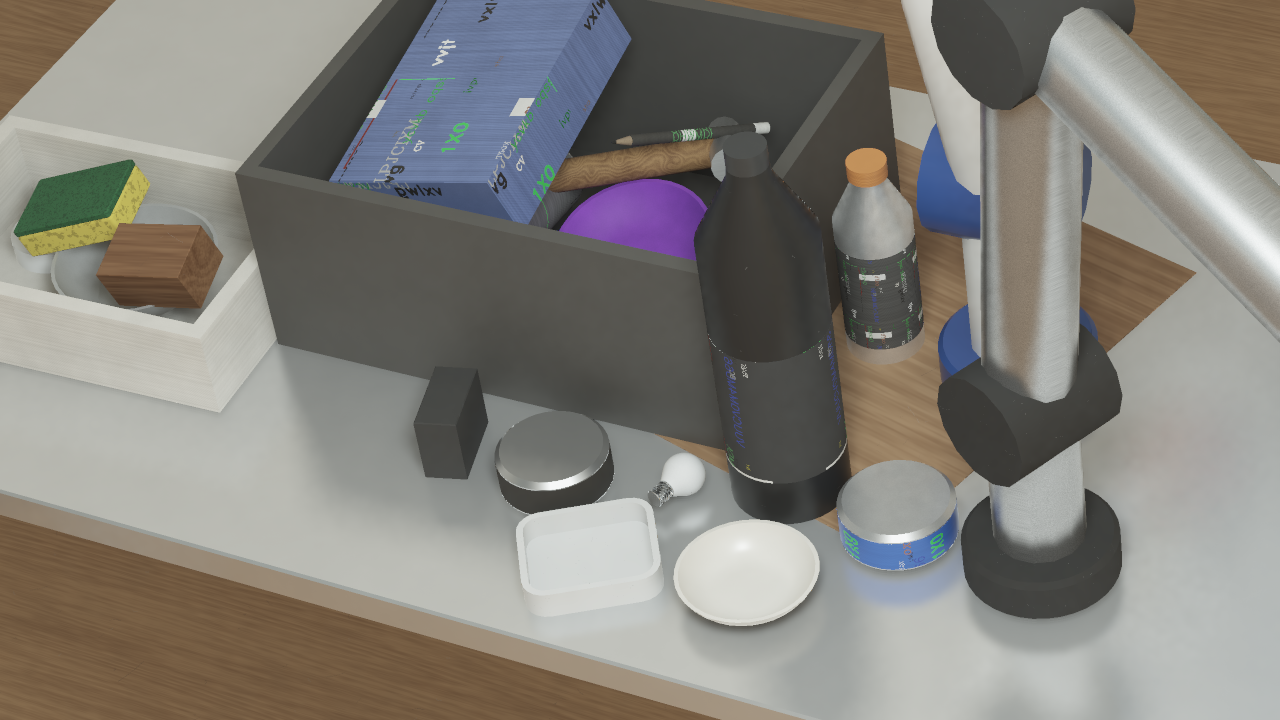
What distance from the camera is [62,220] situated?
9.625ft

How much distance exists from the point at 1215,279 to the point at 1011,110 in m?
0.577

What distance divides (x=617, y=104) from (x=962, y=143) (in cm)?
48.4

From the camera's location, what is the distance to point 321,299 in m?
2.842

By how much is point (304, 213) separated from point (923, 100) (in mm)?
550

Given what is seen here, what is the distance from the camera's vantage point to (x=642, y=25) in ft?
9.550

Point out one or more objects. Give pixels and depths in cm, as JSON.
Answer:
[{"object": "block", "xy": [160, 265], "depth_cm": 286.1}, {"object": "can", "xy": [554, 462], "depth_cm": 270.6}]

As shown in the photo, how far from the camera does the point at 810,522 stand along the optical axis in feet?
8.777

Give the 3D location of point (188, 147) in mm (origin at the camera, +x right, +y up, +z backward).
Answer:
(-377, 177, -3112)

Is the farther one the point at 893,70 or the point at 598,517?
the point at 893,70

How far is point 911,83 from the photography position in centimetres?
435.8

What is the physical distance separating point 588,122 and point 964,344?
0.426m

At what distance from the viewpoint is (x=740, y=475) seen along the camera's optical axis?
104.95 inches

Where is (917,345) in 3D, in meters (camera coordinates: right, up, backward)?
(0.208, 0.011, -2.795)

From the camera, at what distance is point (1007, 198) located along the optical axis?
2.341 metres

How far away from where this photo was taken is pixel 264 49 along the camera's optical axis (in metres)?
3.205

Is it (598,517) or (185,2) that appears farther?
(185,2)

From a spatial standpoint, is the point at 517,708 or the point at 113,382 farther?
the point at 517,708
